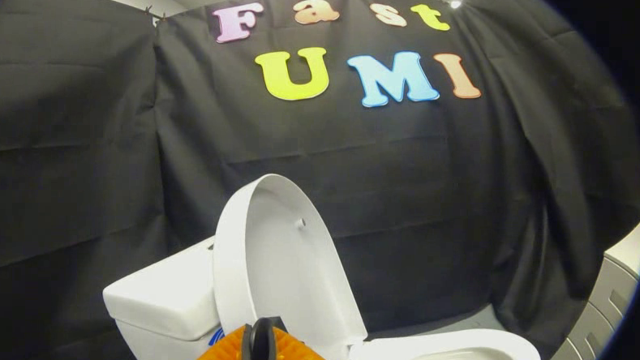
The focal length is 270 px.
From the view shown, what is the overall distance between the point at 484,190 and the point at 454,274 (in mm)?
470

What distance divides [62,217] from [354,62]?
1.39m

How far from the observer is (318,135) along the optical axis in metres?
1.11

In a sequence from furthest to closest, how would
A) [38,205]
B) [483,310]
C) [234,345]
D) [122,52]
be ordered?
1. [483,310]
2. [122,52]
3. [38,205]
4. [234,345]

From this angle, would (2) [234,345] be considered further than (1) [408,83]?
No

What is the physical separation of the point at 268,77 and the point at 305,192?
0.63m

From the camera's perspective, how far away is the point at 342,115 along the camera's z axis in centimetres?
113.5

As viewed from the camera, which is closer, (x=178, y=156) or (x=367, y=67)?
(x=178, y=156)

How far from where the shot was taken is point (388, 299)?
1043mm

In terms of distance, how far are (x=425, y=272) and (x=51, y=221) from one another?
142.7 cm

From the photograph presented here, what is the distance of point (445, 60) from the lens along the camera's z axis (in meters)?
1.19

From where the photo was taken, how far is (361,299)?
103.6 centimetres

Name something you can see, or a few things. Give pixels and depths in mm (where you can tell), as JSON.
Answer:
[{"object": "tank", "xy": [165, 298], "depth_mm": 143}, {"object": "white toilet lid", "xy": [279, 258]}]

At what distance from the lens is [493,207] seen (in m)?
1.10

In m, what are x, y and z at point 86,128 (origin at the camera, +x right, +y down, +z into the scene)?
(-0.782, -0.255, 0.649)

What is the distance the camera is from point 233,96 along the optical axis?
42.28 inches

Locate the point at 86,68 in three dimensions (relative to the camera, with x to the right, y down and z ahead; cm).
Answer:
(-85.3, -57.5, 65.3)

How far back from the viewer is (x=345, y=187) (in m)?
1.09
